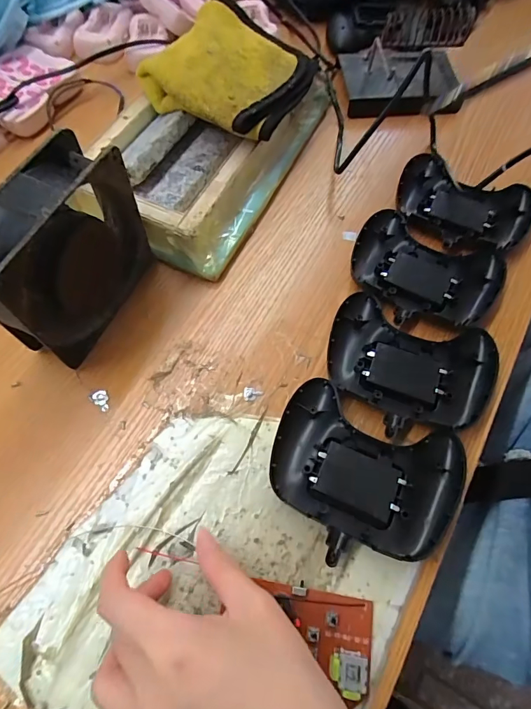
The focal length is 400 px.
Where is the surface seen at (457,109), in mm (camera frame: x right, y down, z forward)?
(215, -273, 447)

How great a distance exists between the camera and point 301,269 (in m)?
0.358

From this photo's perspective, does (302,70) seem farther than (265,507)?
Yes

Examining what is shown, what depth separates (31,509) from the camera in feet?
0.884

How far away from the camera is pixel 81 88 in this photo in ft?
1.452

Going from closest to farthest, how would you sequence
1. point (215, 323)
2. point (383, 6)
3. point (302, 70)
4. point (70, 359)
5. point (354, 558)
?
point (354, 558)
point (70, 359)
point (215, 323)
point (302, 70)
point (383, 6)

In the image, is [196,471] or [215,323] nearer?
[196,471]

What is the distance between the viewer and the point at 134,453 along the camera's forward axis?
0.284m

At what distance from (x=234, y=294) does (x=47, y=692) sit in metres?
0.286

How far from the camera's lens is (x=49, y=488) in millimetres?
276

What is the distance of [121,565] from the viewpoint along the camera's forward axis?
216mm

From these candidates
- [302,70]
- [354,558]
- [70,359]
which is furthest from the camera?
[302,70]

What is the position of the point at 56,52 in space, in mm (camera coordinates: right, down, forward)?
(-241, -347, 458)

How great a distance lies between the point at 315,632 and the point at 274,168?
0.375 meters

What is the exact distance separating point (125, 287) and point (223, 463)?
0.170 m

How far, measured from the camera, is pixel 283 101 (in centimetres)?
36.9

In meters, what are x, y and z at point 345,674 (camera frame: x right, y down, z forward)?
(0.044, 0.175, 0.219)

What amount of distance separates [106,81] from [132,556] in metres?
0.488

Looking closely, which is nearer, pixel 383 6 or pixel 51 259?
pixel 51 259

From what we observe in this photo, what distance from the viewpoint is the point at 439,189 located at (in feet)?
1.261

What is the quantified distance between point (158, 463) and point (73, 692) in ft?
0.434

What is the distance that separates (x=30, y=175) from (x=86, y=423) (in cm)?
16.7

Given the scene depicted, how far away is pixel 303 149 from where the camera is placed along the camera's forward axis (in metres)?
0.414
